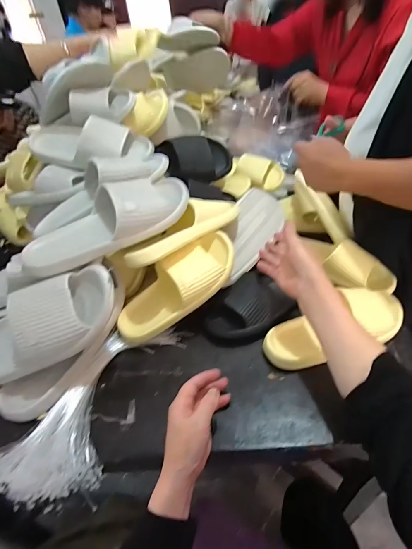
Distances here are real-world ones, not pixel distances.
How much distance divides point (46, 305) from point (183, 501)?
321 millimetres

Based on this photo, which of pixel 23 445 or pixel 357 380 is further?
pixel 23 445

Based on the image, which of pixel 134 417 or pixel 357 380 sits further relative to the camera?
pixel 134 417

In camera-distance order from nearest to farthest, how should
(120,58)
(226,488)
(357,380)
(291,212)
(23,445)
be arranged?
(357,380) → (23,445) → (291,212) → (120,58) → (226,488)

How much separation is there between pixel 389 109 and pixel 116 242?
50.7 centimetres

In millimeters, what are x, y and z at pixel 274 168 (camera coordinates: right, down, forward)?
(203, -305, 921)

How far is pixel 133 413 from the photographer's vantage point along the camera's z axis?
47.5 centimetres

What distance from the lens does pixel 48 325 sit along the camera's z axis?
472mm

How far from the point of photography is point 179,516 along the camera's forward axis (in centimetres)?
35.5

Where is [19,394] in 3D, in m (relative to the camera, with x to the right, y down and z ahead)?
(-0.281, 0.187, 0.505)

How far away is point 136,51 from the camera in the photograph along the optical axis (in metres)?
0.963

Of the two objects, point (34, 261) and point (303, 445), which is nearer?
point (303, 445)

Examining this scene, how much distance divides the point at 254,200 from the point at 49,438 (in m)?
0.582

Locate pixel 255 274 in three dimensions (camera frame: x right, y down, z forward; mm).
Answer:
(98, 2, 604)

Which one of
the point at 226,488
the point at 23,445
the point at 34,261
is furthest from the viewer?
the point at 226,488

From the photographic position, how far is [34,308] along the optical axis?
1.578 ft

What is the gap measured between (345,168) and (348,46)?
744 mm

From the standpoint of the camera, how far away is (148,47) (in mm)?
974

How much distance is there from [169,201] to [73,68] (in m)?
0.436

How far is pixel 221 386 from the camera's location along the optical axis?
45.7 cm

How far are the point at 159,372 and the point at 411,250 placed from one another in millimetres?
514

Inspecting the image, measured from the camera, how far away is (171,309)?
0.577m

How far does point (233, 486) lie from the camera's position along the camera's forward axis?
1.088 m
